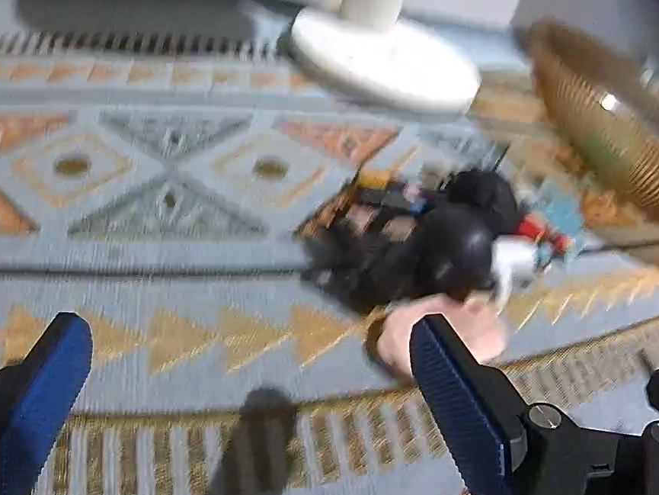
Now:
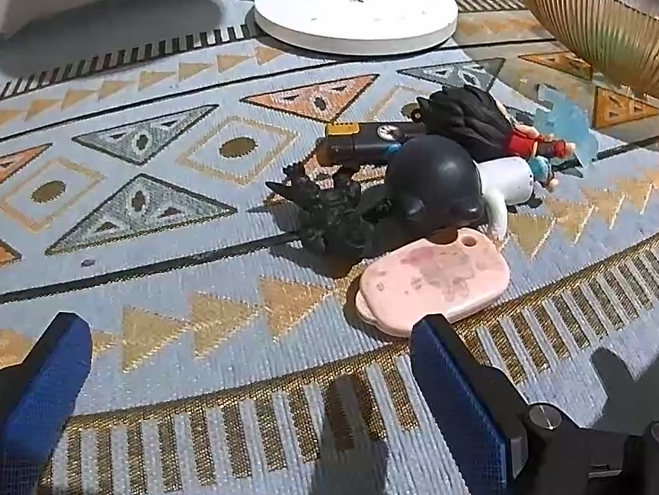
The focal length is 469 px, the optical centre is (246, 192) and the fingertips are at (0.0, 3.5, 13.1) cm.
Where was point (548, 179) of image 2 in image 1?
[545, 265]
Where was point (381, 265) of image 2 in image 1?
[402, 314]
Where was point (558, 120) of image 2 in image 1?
[555, 212]
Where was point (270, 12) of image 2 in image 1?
[311, 39]
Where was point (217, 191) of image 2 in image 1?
[249, 208]
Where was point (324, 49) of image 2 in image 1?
[353, 90]
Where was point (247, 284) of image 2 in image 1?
[278, 307]
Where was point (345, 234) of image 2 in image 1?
[380, 280]
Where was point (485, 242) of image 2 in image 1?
[487, 310]
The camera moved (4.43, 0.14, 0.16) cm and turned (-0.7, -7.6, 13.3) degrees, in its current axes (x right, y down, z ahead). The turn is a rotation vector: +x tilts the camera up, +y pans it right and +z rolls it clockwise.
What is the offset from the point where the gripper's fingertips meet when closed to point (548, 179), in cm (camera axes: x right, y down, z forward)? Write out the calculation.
Match in image 1: (545, 265)
Lens distortion: too large to triangulate
Depth ≈ 16.9 cm
Right of the camera ≈ 12.8 cm
Down from the camera ≈ -0.5 cm
From the fingertips = (right, down, depth) - fingertips = (12.8, -0.5, 16.9) - (0.0, 3.5, 13.1) = (12.8, -4.0, 3.8) cm
Is that point where the fingertips would close? no
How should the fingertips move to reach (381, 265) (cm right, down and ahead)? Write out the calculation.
Match in image 1: (402, 314)
Lens distortion: too large to triangulate
Depth ≈ 15.7 cm
Right of the camera ≈ 4.7 cm
Down from the camera ≈ 2.5 cm
From the fingertips = (right, down, depth) - fingertips = (4.7, 2.5, 15.7) - (0.0, 3.5, 13.1) = (4.7, -1.0, 2.6) cm
Is that point where the fingertips would close? no
